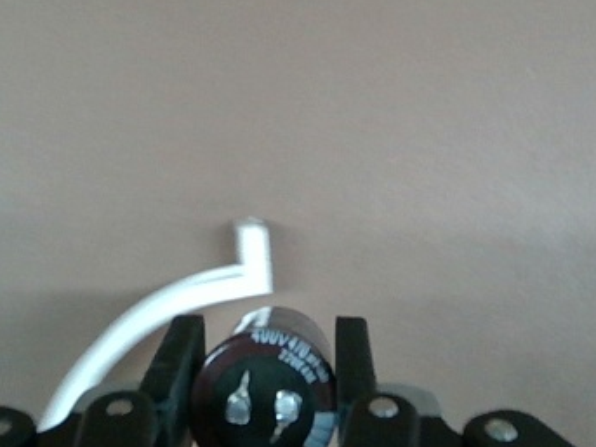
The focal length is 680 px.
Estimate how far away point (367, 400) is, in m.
0.12
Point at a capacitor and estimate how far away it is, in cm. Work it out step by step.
Location: (266, 400)
Edge pixels: (192, 396), (336, 396)
Apparent size = 336 - 192 = 144 px
True size ≈ 2.8 cm
Depth = focal length * true size / apparent size = 680 * 2.8 / 144 = 13.2 cm
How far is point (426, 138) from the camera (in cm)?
28.8
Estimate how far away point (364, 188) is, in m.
0.28
